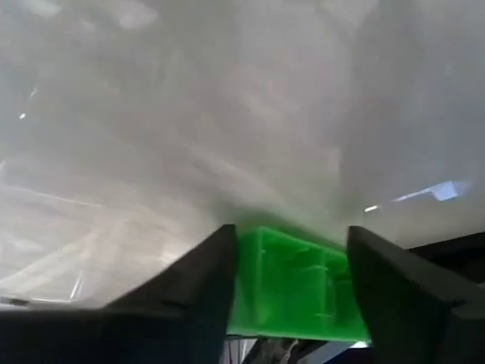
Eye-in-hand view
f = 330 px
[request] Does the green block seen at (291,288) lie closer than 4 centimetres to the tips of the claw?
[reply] yes
